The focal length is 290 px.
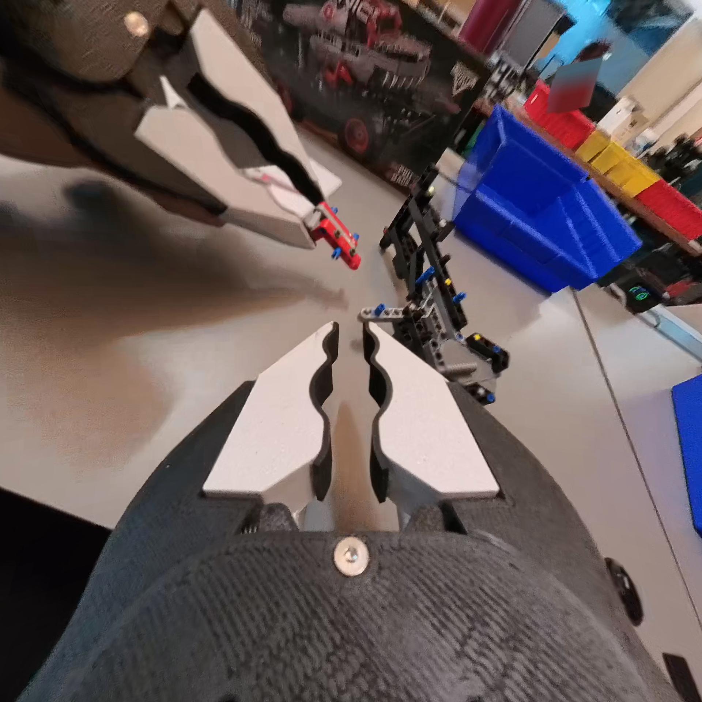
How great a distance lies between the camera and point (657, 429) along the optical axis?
35.6 centimetres

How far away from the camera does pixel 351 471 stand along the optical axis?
6.32 inches

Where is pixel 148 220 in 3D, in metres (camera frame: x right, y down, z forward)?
(-0.131, -0.085, 0.191)

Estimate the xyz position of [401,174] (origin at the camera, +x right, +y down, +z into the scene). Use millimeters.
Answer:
(64, -226, 377)

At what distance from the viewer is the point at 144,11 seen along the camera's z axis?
0.110 m

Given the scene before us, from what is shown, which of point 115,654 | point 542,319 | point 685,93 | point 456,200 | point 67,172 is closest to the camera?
point 115,654

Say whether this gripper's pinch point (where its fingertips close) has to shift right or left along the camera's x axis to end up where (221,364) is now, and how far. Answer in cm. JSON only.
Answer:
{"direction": "left", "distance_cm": 7.1}

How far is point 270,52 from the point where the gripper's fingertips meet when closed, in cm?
36.7

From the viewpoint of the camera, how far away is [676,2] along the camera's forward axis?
4374 millimetres

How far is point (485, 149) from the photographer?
404 millimetres

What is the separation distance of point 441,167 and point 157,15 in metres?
0.519

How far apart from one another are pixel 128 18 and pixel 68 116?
43 mm

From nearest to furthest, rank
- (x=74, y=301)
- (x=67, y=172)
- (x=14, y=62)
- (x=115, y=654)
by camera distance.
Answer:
(x=115, y=654), (x=14, y=62), (x=74, y=301), (x=67, y=172)

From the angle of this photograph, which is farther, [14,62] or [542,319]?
[542,319]

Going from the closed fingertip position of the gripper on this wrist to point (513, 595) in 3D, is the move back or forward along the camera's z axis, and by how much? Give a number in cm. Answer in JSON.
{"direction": "back", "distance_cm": 10.7}

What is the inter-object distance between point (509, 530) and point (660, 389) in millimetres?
556

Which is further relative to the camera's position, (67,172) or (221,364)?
(67,172)

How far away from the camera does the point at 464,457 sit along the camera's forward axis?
0.232ft

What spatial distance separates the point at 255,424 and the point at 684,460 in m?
0.499

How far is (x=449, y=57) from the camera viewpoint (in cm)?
29.2

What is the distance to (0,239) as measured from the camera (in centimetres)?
14.7

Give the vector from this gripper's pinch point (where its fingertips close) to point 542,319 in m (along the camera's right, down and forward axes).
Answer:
(0.241, -0.025, 0.217)

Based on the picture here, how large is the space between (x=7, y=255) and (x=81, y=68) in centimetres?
10.1

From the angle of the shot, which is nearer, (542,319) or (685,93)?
(542,319)

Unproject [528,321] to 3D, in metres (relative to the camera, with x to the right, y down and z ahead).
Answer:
(0.212, -0.036, 0.351)

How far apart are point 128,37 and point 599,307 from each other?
2.119 ft

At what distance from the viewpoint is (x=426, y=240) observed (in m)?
0.226
